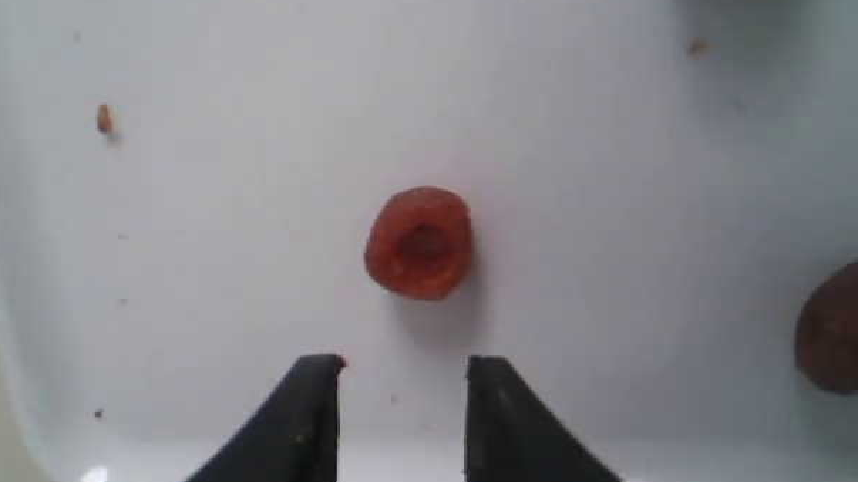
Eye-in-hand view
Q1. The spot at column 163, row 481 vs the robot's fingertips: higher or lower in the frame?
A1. Lower.

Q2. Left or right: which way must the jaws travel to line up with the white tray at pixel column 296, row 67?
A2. Left.

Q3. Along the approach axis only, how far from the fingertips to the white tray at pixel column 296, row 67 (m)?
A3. Roughly 0.066 metres.

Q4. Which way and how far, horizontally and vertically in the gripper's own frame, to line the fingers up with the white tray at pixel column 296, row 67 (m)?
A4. Left 0.026 metres, up 0.048 metres.

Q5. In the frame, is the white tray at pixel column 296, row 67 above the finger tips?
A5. Yes.

